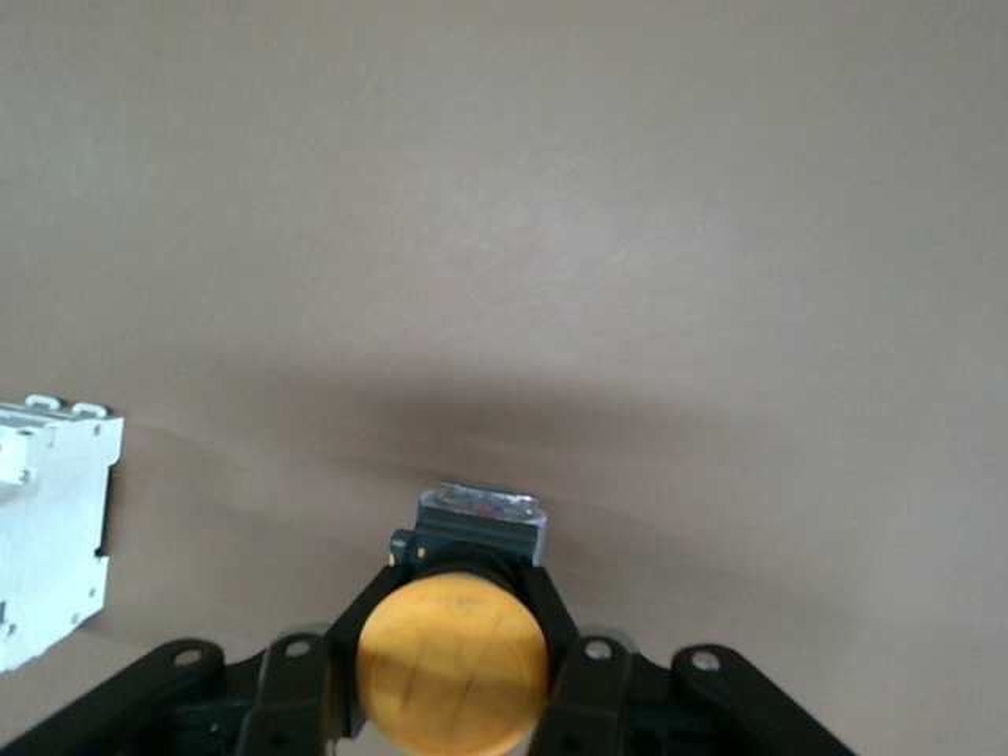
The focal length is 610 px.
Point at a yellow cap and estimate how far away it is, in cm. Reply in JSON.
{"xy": [452, 662], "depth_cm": 11.7}
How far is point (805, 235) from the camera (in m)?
0.205
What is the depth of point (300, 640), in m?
0.118
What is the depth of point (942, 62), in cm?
19.9
